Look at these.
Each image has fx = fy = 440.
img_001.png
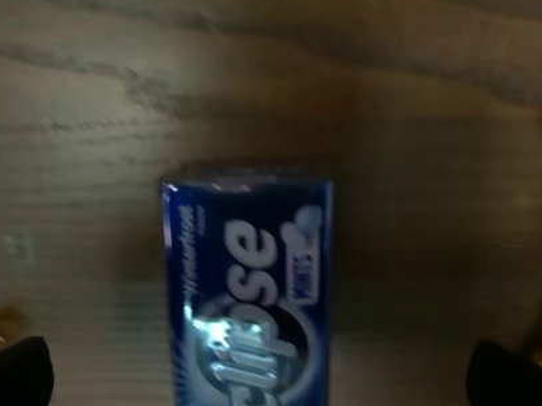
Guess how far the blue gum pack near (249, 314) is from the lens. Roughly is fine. ~0.09 metres
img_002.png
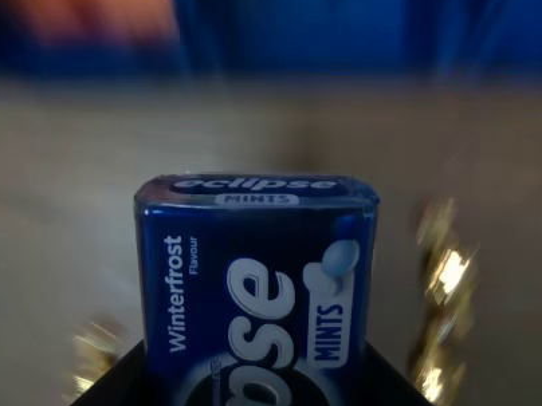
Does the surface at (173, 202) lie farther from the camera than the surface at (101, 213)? No
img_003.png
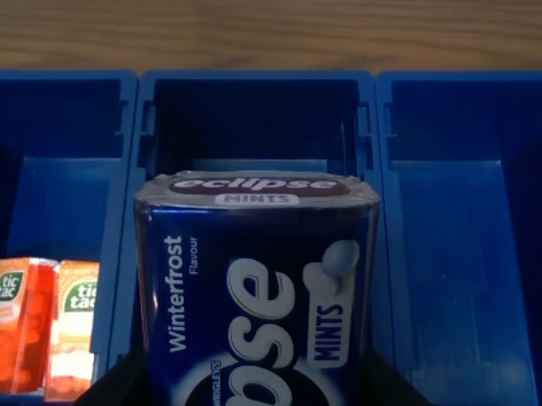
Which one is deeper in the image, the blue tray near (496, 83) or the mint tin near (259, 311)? The blue tray
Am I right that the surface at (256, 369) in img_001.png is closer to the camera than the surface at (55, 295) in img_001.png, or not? Yes
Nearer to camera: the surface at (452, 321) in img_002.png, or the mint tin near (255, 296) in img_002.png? The mint tin near (255, 296) in img_002.png
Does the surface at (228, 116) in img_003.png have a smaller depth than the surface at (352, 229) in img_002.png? No
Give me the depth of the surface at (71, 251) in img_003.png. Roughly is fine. ~0.23 metres
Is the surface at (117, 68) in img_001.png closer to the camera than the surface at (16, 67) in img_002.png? Yes
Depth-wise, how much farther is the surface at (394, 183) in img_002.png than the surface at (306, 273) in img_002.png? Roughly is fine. ~0.14 metres
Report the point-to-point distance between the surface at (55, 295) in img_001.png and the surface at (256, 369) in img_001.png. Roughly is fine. ~0.06 metres
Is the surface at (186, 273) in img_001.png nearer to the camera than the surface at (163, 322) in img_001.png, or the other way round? The surface at (186, 273) in img_001.png
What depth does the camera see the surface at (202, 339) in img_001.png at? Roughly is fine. ~0.10 metres
